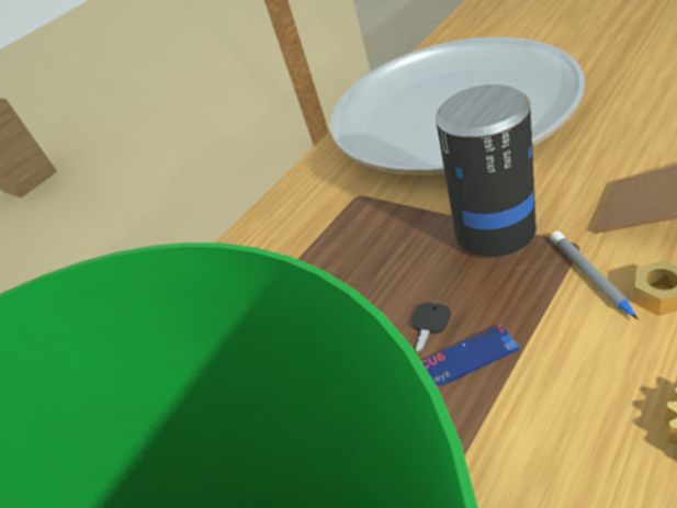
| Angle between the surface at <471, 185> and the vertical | 0° |
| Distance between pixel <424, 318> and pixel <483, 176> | 0.11 meters |
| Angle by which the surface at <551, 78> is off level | 23° |
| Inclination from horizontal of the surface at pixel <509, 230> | 90° |
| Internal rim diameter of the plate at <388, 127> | 0.26 meters |
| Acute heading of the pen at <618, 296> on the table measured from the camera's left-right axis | 74° |
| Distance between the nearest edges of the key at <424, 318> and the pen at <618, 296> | 0.10 meters |
